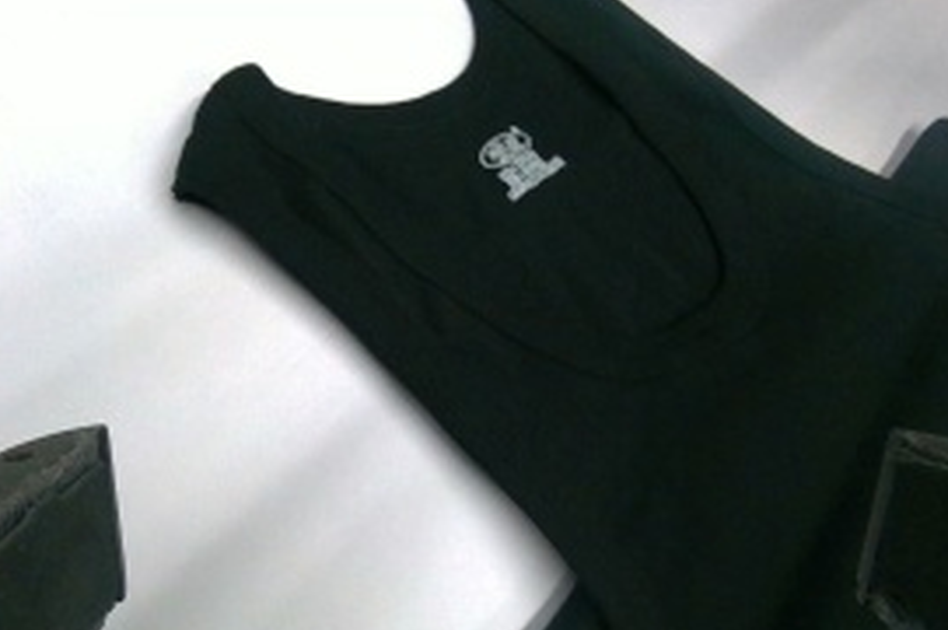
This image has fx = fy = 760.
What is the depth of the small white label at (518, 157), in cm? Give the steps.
Real span ≈ 2.3 cm
Edge pixels: (500, 133), (538, 182)
Span in pixels = √((538 − 500)² + (182 − 133)²) = 62 px
Depth = focal length × real span / span in pixels = 760 × 2.3 / 62 = 28.2 cm
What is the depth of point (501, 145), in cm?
27.0
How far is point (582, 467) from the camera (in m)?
0.228
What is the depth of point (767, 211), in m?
0.293
